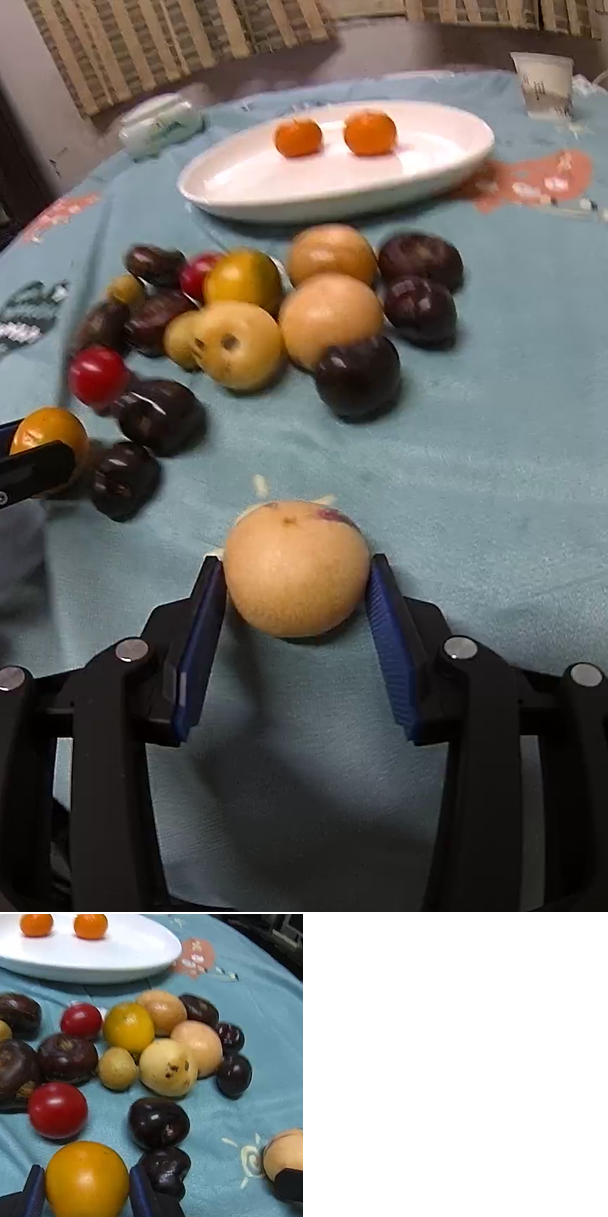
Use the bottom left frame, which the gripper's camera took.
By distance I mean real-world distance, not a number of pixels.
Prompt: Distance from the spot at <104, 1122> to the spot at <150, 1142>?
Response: 1.4in

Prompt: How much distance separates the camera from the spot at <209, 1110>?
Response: 7.7in

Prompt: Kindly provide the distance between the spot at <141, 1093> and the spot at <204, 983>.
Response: 7.6in

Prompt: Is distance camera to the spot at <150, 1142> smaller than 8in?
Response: Yes

